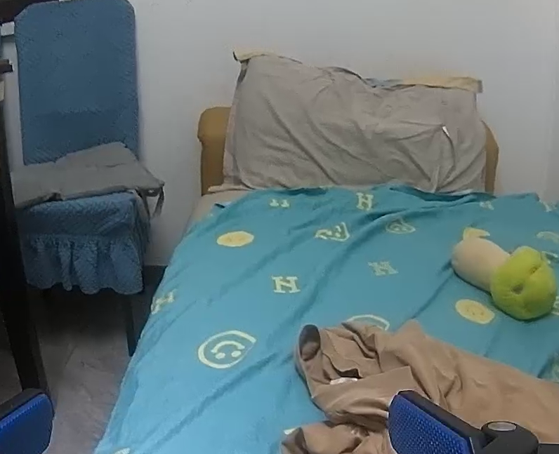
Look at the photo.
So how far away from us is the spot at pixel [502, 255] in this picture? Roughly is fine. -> 3 feet
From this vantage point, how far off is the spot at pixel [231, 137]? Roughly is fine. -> 4 feet
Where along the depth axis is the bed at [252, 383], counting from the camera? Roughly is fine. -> 2 feet
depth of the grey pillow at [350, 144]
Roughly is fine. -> 4 feet
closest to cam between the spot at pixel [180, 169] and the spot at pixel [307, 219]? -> The spot at pixel [307, 219]
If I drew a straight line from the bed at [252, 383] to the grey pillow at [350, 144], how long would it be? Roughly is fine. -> 3 feet
